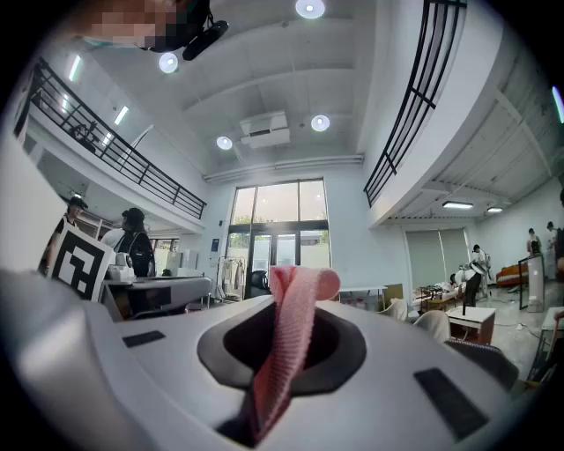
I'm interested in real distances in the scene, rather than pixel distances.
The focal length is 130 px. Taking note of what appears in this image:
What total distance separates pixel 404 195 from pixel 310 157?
348.2 cm

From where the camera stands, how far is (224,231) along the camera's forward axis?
4.485 m

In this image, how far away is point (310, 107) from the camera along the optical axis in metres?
3.311

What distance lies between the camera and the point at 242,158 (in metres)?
4.986

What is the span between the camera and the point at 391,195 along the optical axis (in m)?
2.293

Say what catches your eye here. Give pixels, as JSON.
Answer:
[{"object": "cloth", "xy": [287, 352]}]

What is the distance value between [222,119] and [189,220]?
3.733 metres

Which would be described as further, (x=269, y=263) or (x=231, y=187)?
(x=231, y=187)

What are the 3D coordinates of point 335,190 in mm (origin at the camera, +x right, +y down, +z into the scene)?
(1660, -1289, 4175)

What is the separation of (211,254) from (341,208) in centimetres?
459.2

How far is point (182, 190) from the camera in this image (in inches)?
155.77

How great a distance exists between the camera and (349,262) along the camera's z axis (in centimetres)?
343.6

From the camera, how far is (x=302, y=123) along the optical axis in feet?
12.509

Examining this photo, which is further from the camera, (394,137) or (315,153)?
(315,153)

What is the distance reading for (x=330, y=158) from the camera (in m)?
4.033

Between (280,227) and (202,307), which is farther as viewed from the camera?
(280,227)

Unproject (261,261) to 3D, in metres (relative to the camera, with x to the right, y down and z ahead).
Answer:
(-0.773, 1.025, 4.199)

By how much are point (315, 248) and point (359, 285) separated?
165.2 centimetres
